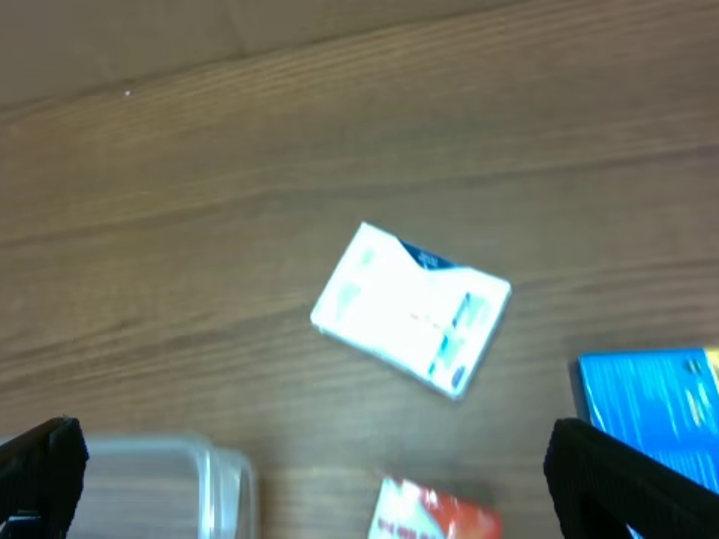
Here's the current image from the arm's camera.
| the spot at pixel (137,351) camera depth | 376 mm. |
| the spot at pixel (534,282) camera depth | 360 mm. |
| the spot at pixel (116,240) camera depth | 413 mm. |
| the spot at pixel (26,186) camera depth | 447 mm. |
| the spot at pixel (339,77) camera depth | 442 mm. |
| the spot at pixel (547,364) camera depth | 340 mm. |
